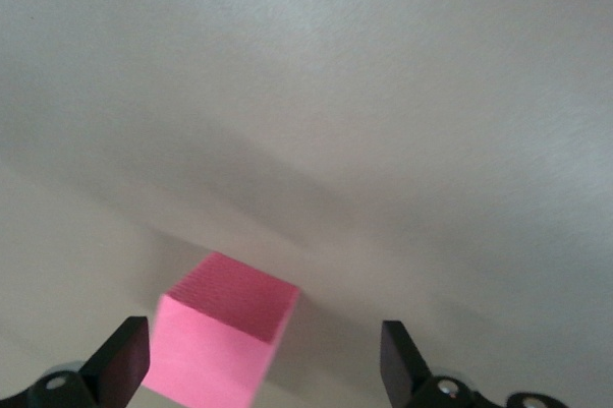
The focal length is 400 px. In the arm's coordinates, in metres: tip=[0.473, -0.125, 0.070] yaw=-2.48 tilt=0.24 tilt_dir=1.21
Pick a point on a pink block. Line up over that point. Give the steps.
Pink block: at (222, 318)
Going straight down, the gripper lands at: (299, 267)
Offset right in the picture ≈ -0.026 m
Offset up in the picture ≈ -0.005 m
Picture right, in the arm's axes = (cos(yaw), sin(yaw)) = (cos(-2.48), sin(-2.48)) = (-0.789, -0.614)
Picture up, in the arm's axes = (-sin(yaw), cos(yaw)) = (0.614, -0.789)
Move = offset right × picture right + offset up × picture up = -0.026 × (-0.789, -0.614) + (-0.005) × (0.614, -0.789) = (0.017, 0.020) m
Goal = tip + move = (0.473, -0.125) + (0.017, 0.020) = (0.490, -0.105) m
Distance to move = √(0.017² + 0.020²) = 0.026 m
Lined up before the move (within 0.02 m)? 0.026 ≥ 0.02, so no
